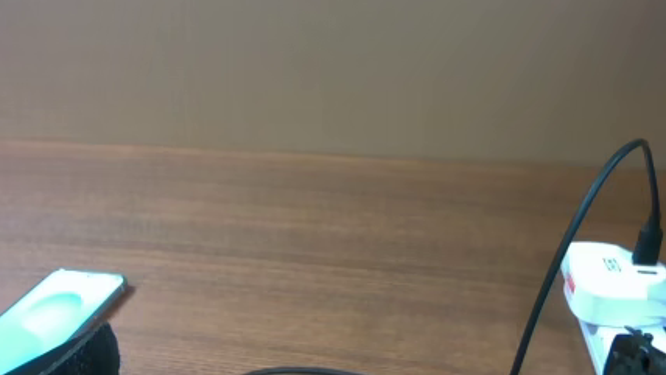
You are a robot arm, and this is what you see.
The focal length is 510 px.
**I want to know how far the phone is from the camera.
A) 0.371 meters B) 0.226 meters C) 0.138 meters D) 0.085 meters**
A

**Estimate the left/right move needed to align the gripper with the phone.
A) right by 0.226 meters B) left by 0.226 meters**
B

